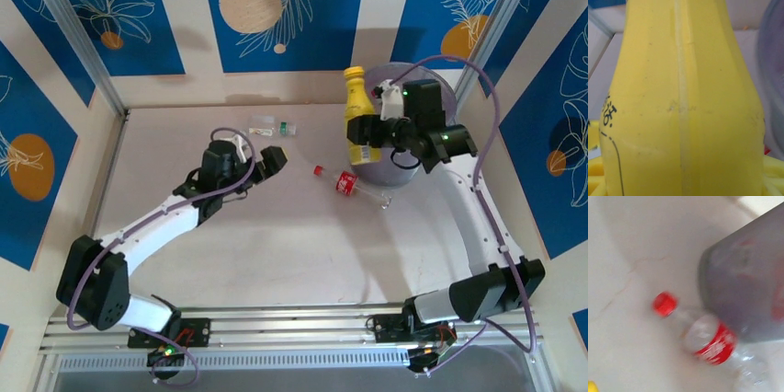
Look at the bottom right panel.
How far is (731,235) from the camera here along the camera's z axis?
42.4 centimetres

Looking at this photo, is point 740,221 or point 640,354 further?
point 740,221

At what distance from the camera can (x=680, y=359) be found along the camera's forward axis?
13.89 inches

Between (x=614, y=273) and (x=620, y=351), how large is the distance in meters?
0.098

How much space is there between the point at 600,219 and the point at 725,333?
0.223m

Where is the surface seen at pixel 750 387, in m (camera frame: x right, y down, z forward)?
(0.125, 0.182, 0.452)

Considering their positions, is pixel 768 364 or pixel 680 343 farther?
pixel 768 364

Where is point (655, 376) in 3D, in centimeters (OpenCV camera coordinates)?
(-3.8, 10.7, 31.5)

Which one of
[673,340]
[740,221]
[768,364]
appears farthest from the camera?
[740,221]

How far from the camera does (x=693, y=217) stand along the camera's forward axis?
47.2 cm

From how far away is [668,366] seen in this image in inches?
13.16

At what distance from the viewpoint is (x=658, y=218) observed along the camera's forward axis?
1.326 ft

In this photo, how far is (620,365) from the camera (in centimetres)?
28.8

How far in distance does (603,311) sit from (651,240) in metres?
0.139

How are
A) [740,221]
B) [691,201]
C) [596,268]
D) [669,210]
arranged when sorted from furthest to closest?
[740,221]
[691,201]
[669,210]
[596,268]

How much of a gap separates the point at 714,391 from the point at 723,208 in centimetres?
40.7

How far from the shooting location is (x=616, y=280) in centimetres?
31.7

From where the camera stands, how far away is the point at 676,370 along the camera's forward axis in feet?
1.119

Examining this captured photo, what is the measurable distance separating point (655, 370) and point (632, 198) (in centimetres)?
25.1

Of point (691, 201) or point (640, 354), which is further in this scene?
point (691, 201)

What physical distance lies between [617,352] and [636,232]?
17.2cm

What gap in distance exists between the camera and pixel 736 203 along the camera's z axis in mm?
630

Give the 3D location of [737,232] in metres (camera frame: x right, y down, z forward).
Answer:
(0.089, -0.106, 0.411)
